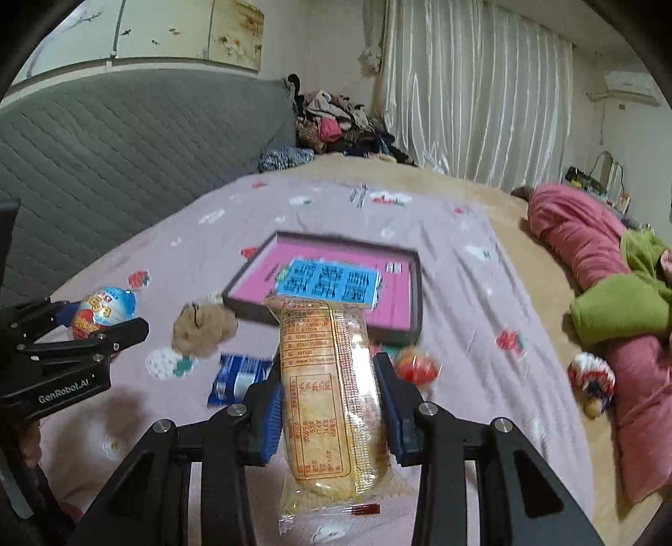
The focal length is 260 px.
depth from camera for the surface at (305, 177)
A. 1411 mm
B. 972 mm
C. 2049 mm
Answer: B
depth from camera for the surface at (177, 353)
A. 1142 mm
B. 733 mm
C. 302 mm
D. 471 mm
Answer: C
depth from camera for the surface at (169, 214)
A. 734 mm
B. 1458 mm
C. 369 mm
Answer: A
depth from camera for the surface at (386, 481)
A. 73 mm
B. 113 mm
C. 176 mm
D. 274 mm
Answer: A
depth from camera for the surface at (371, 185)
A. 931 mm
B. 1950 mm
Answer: A
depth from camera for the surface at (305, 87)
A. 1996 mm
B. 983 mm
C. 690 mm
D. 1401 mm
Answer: A
